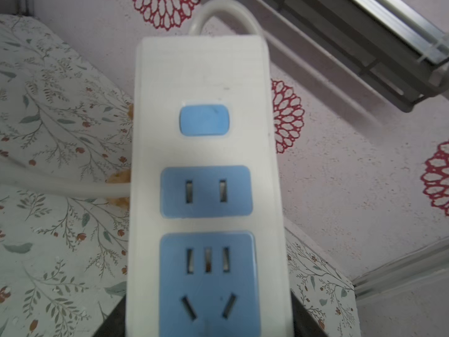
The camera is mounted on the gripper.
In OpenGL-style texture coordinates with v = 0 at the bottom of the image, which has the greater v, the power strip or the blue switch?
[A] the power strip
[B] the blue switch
B
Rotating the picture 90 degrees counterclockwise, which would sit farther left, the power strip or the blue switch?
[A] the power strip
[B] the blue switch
B
